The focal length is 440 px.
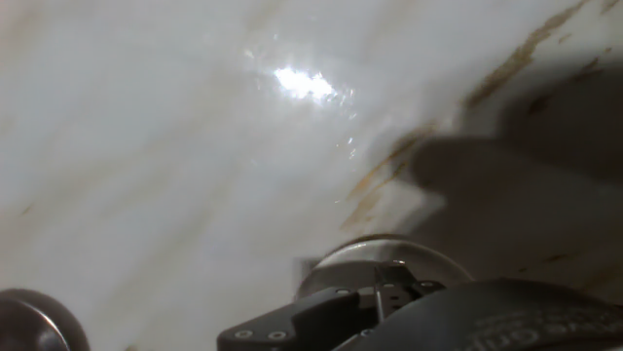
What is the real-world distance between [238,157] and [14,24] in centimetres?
13.7

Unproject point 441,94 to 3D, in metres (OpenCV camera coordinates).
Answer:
(0.061, -0.041, 0.217)

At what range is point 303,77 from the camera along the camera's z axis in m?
0.22

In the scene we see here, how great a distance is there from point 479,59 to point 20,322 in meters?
0.28

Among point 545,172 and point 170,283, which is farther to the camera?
point 170,283

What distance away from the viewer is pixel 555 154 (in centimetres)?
21.6

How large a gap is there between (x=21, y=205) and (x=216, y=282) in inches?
4.50

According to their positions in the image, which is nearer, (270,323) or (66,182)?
(270,323)

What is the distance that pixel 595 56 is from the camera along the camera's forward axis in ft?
0.69

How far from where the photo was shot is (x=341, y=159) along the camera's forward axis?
224 mm

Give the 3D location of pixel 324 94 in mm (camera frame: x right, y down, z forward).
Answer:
(3, -42, 222)

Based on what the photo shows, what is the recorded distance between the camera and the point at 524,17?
211 mm

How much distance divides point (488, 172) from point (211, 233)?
14.5 cm

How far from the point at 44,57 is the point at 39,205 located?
0.08 meters

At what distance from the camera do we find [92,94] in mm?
230

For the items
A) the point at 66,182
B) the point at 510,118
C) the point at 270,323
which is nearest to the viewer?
the point at 270,323

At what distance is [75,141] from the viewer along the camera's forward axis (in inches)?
9.21

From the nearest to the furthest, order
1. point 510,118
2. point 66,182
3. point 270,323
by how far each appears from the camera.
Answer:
1. point 270,323
2. point 510,118
3. point 66,182

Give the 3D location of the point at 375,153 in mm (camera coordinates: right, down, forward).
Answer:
(29, -12, 223)

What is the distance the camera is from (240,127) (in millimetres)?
226

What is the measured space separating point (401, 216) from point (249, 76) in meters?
0.10

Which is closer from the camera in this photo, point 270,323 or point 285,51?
point 270,323

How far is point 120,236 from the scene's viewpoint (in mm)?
237
